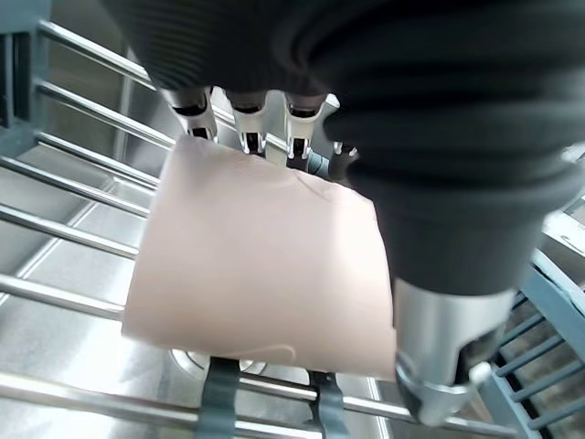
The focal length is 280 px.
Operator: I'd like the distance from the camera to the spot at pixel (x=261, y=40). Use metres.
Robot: Around 0.065 m.
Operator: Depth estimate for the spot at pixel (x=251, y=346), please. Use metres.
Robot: I'd estimate 0.109 m.
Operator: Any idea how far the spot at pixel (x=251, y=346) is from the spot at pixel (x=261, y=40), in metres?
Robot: Best guess: 0.097 m.
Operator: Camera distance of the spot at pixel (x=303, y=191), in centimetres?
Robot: It's 12.3 cm away.
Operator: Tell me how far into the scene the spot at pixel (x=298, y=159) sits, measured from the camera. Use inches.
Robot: The spot at pixel (x=298, y=159) sits about 6.6 in away.
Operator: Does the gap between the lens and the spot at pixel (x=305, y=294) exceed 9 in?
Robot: No.
